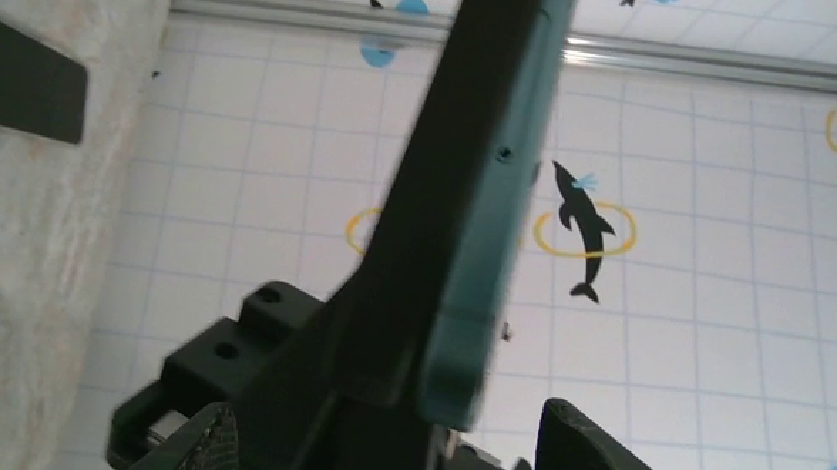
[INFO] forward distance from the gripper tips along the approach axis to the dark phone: 33.5 cm
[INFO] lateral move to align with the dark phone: left: 26.2 cm
